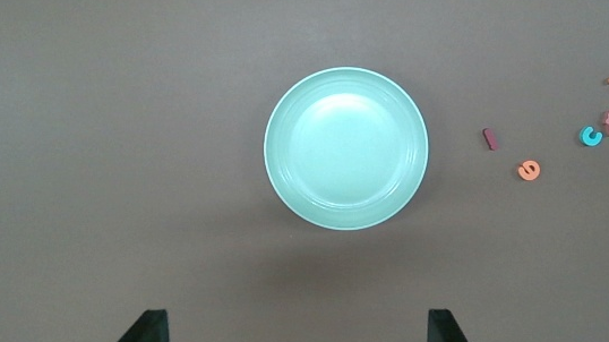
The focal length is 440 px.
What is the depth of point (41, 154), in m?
0.550
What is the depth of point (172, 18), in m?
0.535
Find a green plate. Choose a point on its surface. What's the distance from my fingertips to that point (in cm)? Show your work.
Where the fingertips would meet: pixel (299, 319), depth ≈ 16.4 cm
Green plate: pixel (346, 148), depth ≈ 54.8 cm
Ahead = object depth - fingertip depth = 54.8 - 16.4 = 38.4 cm
Right of the fingertips ≈ 3.5 cm
Down from the fingertips ≈ -6.8 cm
Distance = √(ahead² + right² + down²) = √(38.4² + 3.5² + (-6.8)²) = 39.2 cm
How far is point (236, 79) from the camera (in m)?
0.543
